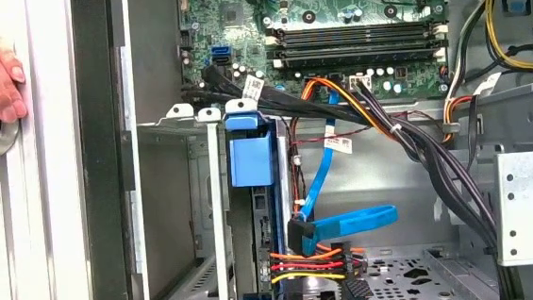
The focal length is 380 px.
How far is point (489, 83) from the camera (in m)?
0.270
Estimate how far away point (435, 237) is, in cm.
36.3
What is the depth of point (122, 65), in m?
0.196
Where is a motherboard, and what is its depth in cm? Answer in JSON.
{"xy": [288, 3], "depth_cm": 34.6}
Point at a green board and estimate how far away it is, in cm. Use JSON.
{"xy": [219, 17], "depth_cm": 34.6}
